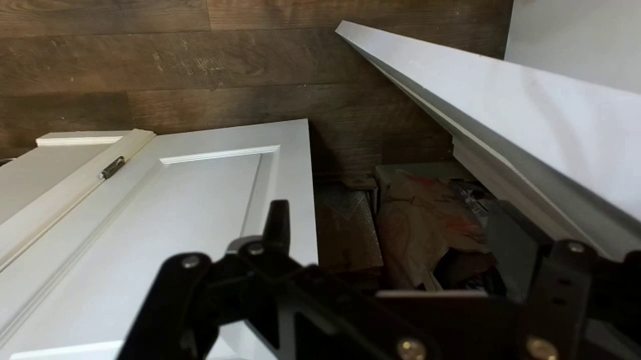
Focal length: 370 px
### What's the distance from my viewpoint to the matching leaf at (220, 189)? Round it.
~28 in

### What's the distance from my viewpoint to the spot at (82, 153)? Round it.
~38 in

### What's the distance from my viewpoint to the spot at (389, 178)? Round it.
~45 in

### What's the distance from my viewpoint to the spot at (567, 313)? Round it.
~3 in

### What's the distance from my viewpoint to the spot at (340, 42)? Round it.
~41 in

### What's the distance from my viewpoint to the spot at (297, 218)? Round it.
~23 in

